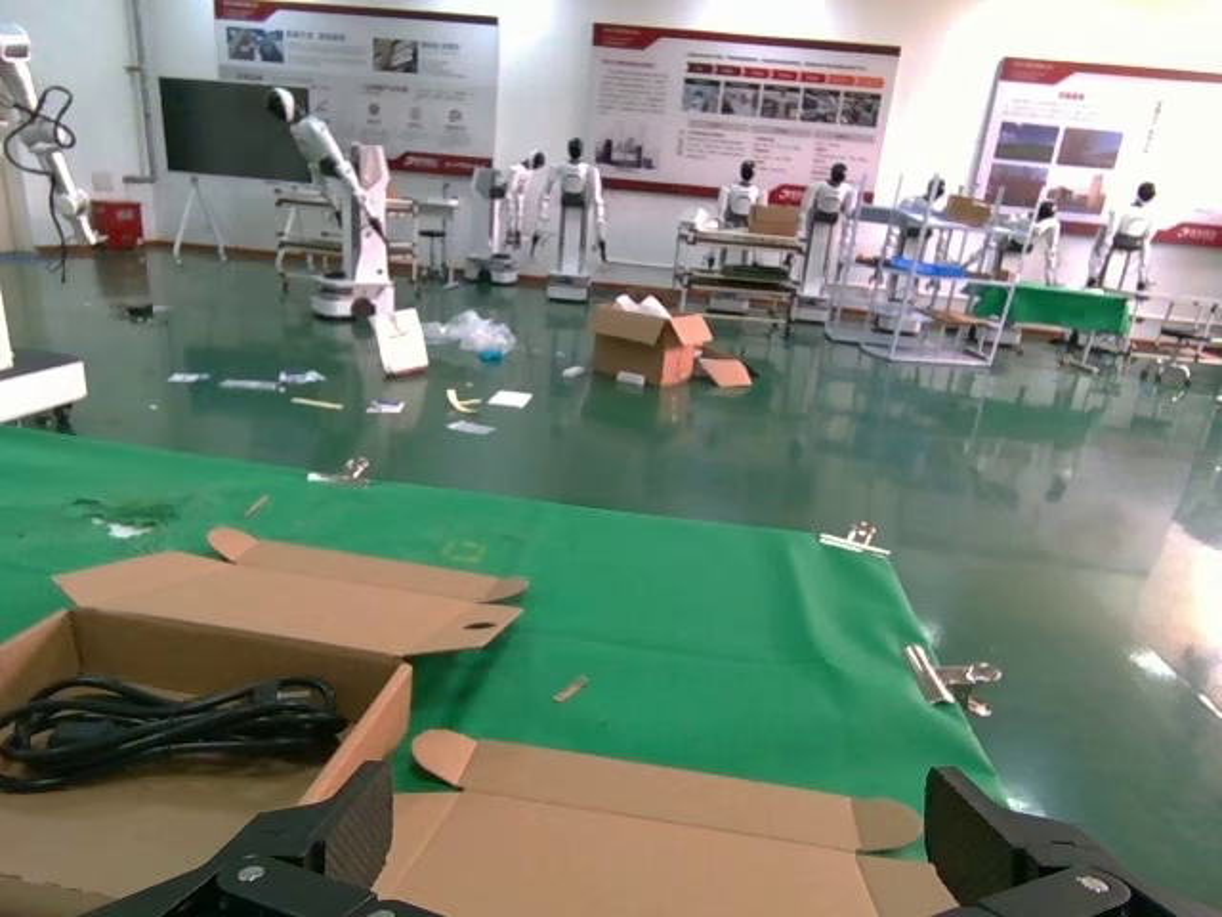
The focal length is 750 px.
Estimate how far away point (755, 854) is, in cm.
42.0
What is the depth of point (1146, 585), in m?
2.716
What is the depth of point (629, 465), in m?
3.369
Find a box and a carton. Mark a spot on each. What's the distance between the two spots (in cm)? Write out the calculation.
Box: at (172, 621), depth ≈ 50.1 cm
Carton: at (646, 344), depth ≈ 456.1 cm
Gap across the image ≈ 96.2 cm
Depth gap = 456.1 − 50.1 = 406.0 cm
Straight-line distance = √(gap across the image² + depth gap²) = √(96.2² + 406.0²) = 417.2 cm
